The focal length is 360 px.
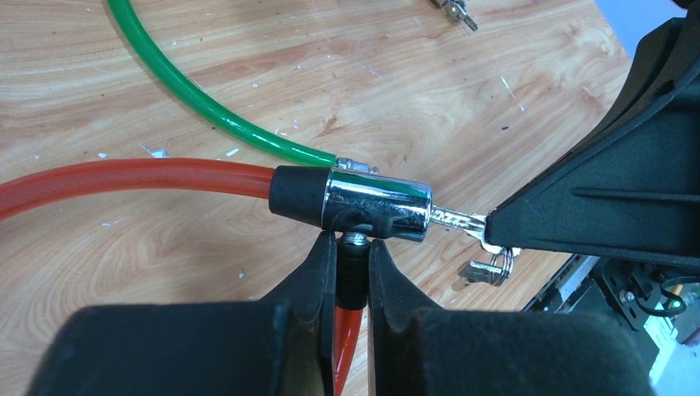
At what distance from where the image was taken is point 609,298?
1.105 feet

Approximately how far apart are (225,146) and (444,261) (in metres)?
0.177

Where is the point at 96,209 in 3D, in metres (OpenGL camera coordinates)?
(-0.139, -0.004, -0.189)

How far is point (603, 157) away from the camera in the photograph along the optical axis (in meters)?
0.133

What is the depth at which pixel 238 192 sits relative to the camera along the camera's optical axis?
13.7cm

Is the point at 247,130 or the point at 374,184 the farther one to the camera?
the point at 247,130

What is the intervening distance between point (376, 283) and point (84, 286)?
166 millimetres

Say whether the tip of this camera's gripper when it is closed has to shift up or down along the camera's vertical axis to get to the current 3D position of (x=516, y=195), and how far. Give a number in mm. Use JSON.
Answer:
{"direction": "up", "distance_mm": 21}

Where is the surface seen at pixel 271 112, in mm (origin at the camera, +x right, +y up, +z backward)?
(-59, 62, -248)

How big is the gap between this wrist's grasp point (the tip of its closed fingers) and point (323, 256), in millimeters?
36

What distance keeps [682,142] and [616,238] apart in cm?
4.1

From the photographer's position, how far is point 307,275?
9.9 centimetres

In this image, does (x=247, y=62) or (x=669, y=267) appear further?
(x=669, y=267)

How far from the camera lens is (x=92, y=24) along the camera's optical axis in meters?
0.214

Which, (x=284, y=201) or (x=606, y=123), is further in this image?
(x=606, y=123)

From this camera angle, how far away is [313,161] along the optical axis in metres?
0.241

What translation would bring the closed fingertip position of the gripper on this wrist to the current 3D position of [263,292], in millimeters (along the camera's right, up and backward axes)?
(-55, -36, -63)

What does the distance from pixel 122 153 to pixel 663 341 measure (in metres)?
0.496

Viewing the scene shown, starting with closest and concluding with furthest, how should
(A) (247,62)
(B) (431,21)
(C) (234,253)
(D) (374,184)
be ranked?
(D) (374,184) → (C) (234,253) → (A) (247,62) → (B) (431,21)

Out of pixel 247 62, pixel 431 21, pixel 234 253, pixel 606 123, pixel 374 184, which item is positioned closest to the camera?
pixel 374 184

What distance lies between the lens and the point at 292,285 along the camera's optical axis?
0.091 m

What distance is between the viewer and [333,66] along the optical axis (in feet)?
0.925

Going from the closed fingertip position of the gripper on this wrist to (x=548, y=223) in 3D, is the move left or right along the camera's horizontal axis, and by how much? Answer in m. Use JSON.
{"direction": "right", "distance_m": 0.075}

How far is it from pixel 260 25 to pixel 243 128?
94 millimetres

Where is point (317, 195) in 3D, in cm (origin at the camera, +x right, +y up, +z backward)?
(-1.4, 0.2, -12.8)

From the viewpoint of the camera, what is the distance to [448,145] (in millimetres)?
310

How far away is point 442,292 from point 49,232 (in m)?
0.241
